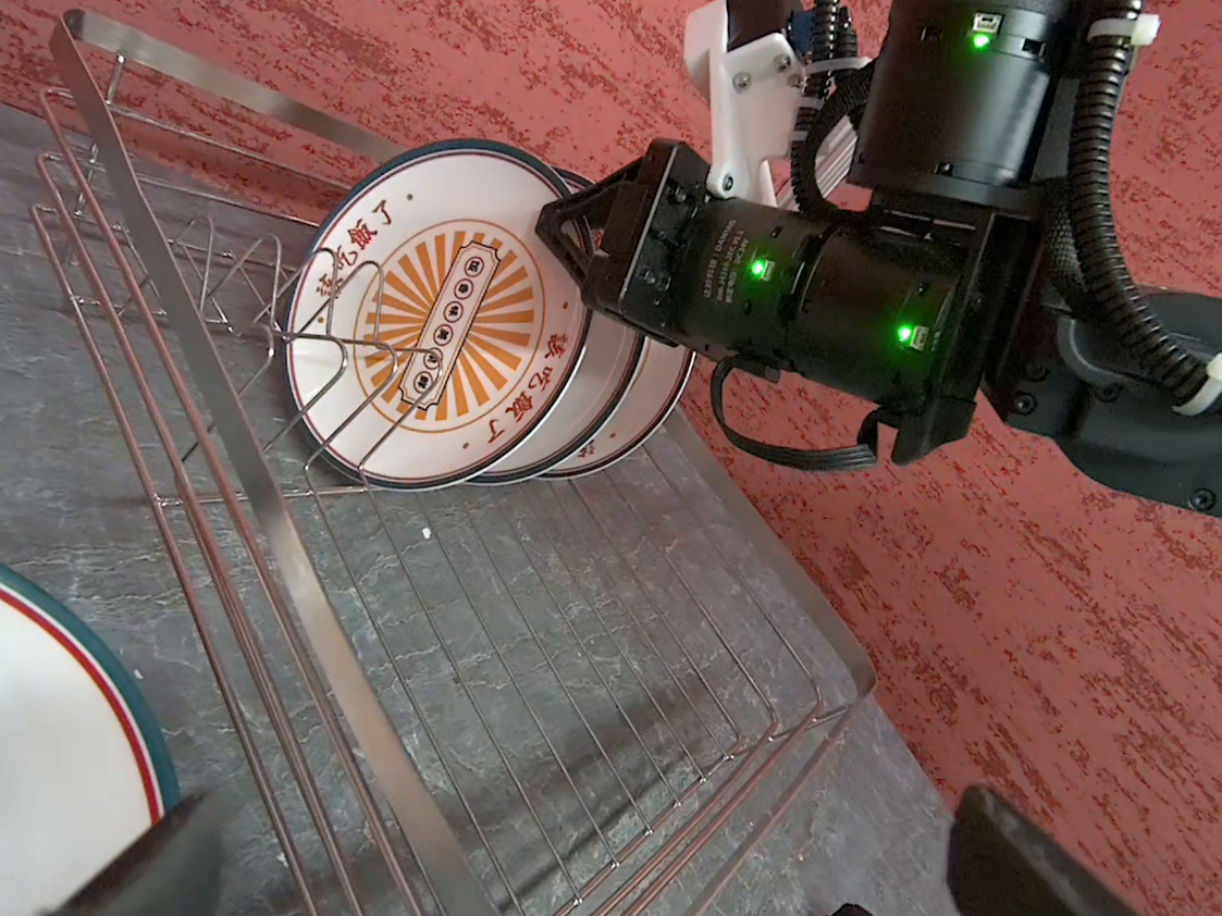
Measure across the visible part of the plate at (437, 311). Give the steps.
Real span ~ 17.8 cm
Edge pixels: (403, 155), (464, 479)
Apparent span = sqrt((464 - 403)**2 + (479 - 155)**2) = 330 px
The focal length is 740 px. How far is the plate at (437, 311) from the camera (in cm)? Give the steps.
Depth = focal length * real span / apparent span = 740 * 17.8 / 330 = 39.9 cm
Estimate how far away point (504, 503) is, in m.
0.49
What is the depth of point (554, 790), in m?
0.35
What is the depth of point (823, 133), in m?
0.28
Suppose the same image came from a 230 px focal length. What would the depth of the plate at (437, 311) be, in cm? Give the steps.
Depth = focal length * real span / apparent span = 230 * 17.8 / 330 = 12.4 cm
